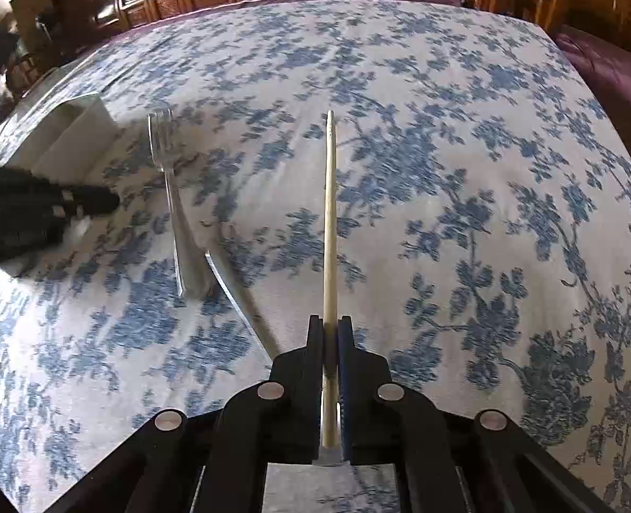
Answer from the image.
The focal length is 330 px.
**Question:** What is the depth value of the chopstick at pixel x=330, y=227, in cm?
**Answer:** 15.2

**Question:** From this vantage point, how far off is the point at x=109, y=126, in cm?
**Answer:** 28.7

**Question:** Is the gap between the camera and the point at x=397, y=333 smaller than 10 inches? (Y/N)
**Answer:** Y

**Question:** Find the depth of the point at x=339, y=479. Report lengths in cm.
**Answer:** 12.0

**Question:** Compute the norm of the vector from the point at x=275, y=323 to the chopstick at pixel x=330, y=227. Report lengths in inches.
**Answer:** 2.2

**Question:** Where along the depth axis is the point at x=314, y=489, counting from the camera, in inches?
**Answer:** 4.7

